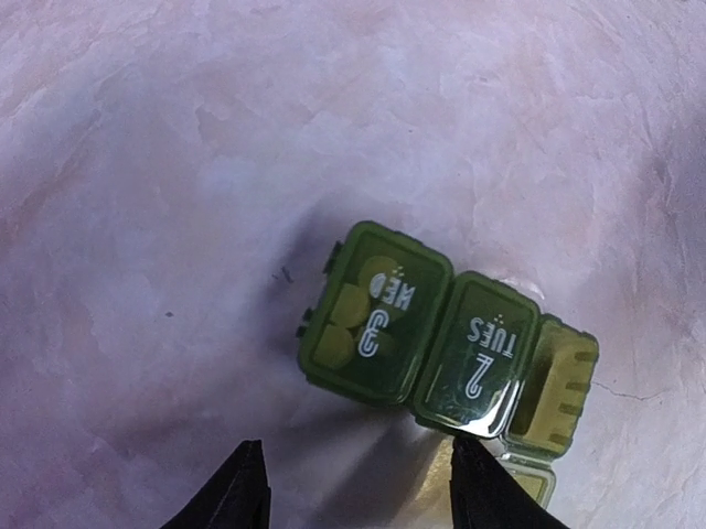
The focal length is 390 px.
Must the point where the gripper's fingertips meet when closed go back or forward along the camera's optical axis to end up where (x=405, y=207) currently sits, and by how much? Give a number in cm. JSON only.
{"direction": "forward", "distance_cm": 2.8}

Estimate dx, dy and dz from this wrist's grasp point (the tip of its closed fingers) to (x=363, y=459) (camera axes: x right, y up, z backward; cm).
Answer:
(0.2, -0.7, -1.3)

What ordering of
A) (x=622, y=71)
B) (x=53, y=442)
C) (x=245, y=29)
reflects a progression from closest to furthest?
1. (x=53, y=442)
2. (x=245, y=29)
3. (x=622, y=71)

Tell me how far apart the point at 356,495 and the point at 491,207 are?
4.10 inches

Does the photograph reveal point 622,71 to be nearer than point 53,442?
No

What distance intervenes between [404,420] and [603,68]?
19.7cm

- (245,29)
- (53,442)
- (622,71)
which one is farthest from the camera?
(622,71)

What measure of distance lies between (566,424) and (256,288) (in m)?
0.101

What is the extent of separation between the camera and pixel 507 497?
0.062 metres

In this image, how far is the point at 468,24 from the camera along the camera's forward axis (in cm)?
14.4

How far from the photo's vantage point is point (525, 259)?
5.03 inches

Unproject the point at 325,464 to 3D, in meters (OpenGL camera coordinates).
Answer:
(-0.008, -0.059, -0.105)

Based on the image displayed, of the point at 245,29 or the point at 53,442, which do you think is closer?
the point at 53,442

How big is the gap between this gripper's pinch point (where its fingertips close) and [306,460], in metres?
0.019

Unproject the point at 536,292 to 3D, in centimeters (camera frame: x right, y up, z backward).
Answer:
(6.4, -1.0, -12.6)

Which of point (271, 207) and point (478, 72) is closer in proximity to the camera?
point (271, 207)

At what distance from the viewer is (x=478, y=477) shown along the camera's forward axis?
73 mm

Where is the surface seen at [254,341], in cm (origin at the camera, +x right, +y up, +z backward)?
(-2.9, -2.2, -10.8)

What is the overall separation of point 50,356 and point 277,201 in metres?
0.090

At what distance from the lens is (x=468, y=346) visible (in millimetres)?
93

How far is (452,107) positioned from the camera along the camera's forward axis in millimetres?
133

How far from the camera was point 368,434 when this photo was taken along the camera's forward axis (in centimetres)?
10.9

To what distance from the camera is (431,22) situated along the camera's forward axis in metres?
0.141

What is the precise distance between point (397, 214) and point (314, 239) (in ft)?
0.090

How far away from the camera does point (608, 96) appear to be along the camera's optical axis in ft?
0.507

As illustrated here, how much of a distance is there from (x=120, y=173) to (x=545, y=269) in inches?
5.87

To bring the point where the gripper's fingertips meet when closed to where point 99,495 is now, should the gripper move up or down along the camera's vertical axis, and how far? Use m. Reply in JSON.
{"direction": "down", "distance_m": 0.022}
